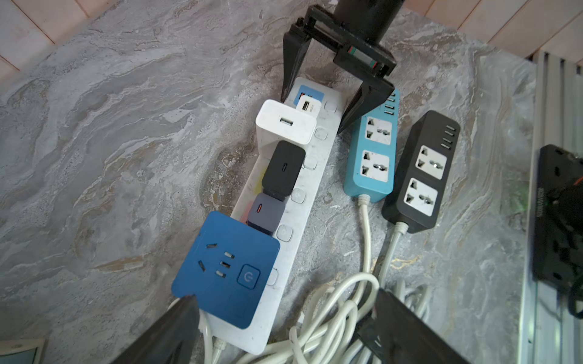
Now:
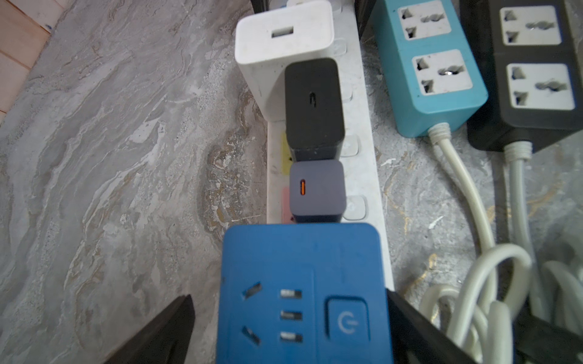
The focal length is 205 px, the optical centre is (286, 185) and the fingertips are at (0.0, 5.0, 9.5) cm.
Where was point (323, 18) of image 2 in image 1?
[309, 127]
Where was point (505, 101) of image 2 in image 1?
[401, 197]
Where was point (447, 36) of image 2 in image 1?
[386, 146]
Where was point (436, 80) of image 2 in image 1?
[370, 169]
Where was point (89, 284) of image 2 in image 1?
[96, 211]
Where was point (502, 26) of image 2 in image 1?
[418, 155]
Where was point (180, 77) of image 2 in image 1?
[217, 88]
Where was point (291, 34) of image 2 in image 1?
[290, 125]
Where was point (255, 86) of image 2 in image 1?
[260, 137]
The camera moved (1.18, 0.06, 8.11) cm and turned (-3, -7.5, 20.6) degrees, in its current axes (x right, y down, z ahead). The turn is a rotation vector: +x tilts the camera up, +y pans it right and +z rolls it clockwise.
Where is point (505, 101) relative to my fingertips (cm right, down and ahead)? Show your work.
Same point in image 1: (401, 197)
Lens distortion: small
Corrected for the turn = (401, 197) rotated by (3, 7.5, -20.6) degrees = (434, 137)
Disparity in x = 434 - 505 = -71 px
Pixels from centre = 434 - 286 = 148 px
Depth = (focal length × move right - pixels from centre × move ahead) / disparity = (205 × 1.18 - 148 × 8.11) / (-71) = (241.9 - 1200.28) / (-71) = -958.38 / (-71) = 13.5 cm
Right of the camera ≈ 14.5 cm
Down from the camera ≈ -5.3 cm
From the fingertips = (right, down, depth) - fingertips = (14.5, -5.3, 13.5) - (0.0, 5.0, 9.5) = (14.5, -10.3, 4.0) cm
Between the fingers? no
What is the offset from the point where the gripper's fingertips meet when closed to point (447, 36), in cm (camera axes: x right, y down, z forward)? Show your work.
Same point in image 1: (386, 146)
Lens distortion: small, but non-square pixels can throw off triangulation
Depth ≈ 15.7 cm
Right of the camera ≈ 12.4 cm
Down from the camera ≈ -10.8 cm
From the fingertips = (right, down, depth) - fingertips = (12.4, -10.8, 15.7) - (0.0, 5.0, 9.5) = (12.4, -15.8, 6.2) cm
Between the fingers? no
